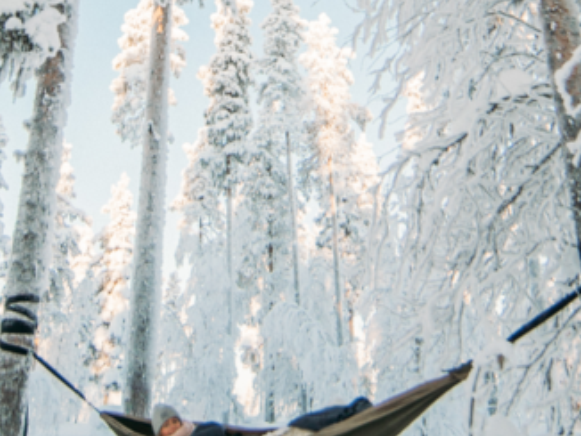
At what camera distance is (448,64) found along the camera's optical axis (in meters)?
3.99

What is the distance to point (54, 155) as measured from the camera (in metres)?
4.88

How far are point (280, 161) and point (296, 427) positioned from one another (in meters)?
11.9

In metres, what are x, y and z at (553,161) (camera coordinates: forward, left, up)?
(3.47, -1.54, 0.33)

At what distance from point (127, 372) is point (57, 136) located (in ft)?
9.71

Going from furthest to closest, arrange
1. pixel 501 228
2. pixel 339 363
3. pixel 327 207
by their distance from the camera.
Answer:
pixel 327 207 > pixel 339 363 > pixel 501 228

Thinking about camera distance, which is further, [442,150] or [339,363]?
[339,363]

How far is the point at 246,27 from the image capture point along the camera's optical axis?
14.4 m

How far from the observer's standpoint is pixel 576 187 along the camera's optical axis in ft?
9.99

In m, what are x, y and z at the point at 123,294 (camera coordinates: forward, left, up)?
(19.27, 5.73, -2.63)

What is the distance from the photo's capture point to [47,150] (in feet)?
15.7

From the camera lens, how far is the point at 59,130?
16.0 ft

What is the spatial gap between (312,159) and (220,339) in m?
6.03

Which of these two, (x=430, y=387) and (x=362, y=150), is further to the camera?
(x=362, y=150)

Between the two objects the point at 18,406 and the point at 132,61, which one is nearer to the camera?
the point at 18,406

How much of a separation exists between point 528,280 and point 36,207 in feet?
12.3

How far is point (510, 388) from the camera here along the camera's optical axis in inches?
158

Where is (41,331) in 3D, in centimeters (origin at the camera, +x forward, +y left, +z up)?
(1610, 719, -329)

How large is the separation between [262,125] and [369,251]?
465 inches

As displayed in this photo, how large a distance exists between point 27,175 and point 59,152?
403 millimetres

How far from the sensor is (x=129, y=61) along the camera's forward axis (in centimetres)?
1317

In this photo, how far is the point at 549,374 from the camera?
3798mm

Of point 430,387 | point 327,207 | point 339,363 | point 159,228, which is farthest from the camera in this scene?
point 327,207
